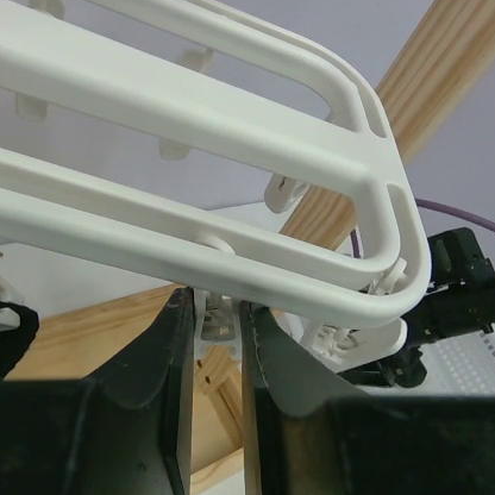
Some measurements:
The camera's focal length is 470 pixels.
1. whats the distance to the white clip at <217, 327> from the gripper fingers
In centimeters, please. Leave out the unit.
1.3
